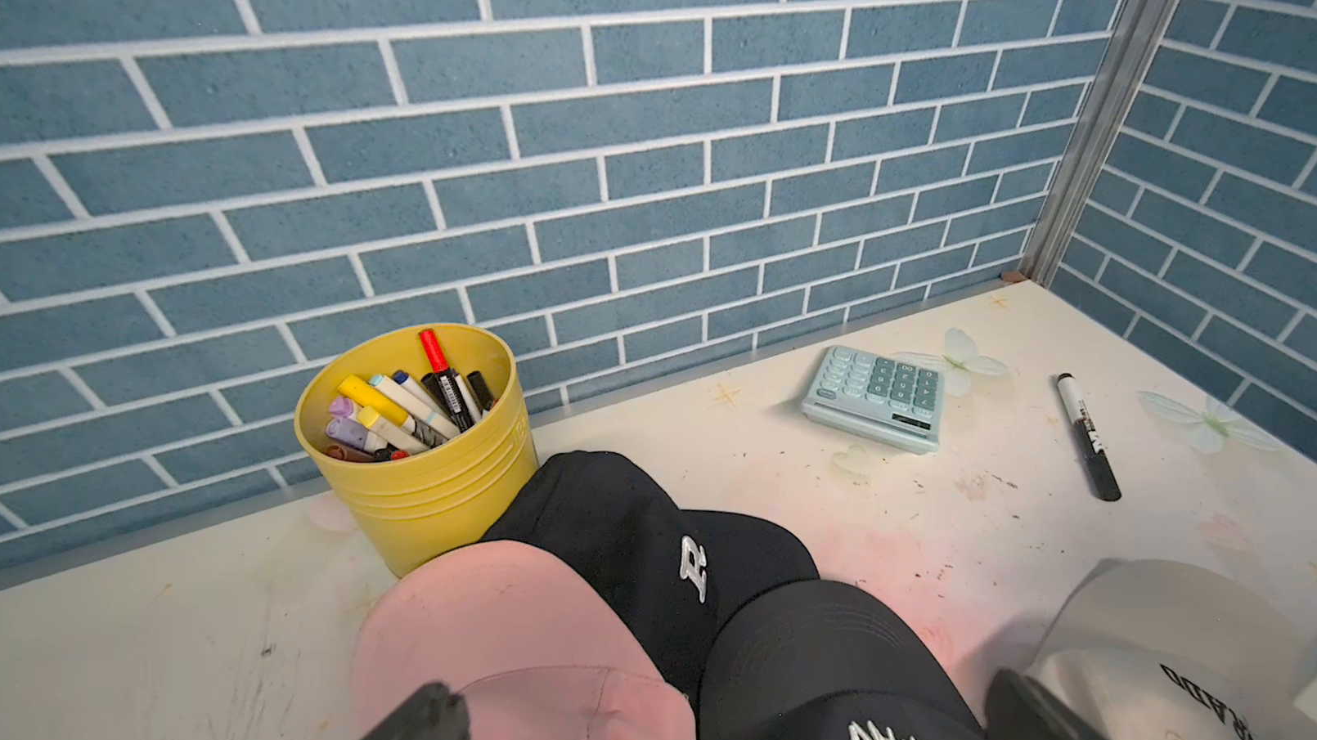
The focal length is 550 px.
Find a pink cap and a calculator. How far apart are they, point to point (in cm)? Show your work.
Pink cap: at (493, 621), depth ≈ 27.8 cm
Calculator: at (875, 396), depth ≈ 51.5 cm
Offset across the image ≈ 27.6 cm
Depth offset = 51.5 − 27.8 = 23.7 cm
Distance = √(offset across the image² + depth offset²) = √(27.6² + 23.7²) = 36.4 cm
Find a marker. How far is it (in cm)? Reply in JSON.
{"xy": [1072, 396], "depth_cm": 54.3}
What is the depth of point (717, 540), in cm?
41.1
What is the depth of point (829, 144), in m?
0.523
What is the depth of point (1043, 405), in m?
0.551
